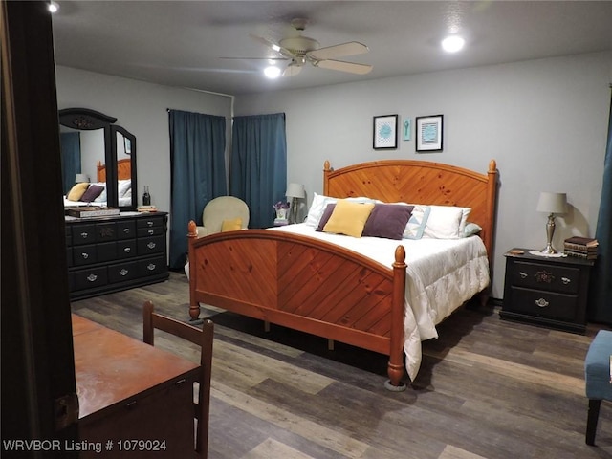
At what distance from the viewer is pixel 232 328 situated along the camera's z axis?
12.1ft

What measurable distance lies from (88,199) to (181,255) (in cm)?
137

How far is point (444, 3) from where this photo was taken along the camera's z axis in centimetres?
261

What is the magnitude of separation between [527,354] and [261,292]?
6.65 feet

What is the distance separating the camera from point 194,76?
484 cm

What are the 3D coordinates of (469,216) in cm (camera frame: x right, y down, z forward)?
(161, -13, 431)

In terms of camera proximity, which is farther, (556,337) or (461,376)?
(556,337)

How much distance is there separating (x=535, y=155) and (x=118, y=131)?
4.42 meters

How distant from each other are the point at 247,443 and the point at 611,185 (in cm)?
348

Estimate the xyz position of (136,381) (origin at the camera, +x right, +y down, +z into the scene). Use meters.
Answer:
(-0.46, 0.41, 1.19)

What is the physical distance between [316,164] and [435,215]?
1868 millimetres

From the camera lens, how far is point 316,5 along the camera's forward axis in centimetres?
268

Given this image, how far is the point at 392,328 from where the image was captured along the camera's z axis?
8.77 feet

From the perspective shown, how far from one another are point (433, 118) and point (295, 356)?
2.85 meters

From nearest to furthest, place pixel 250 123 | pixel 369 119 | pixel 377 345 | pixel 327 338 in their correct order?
1. pixel 377 345
2. pixel 327 338
3. pixel 369 119
4. pixel 250 123

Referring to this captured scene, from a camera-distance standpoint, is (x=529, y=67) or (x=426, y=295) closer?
(x=426, y=295)

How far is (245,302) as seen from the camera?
345 cm

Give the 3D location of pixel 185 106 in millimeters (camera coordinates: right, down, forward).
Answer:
(-1584, -1609, 5703)

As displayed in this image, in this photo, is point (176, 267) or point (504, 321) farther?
point (176, 267)

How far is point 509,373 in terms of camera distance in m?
2.91

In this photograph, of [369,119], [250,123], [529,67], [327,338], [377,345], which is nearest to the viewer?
[377,345]

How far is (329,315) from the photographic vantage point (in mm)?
2992

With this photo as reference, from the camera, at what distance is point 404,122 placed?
4719 mm
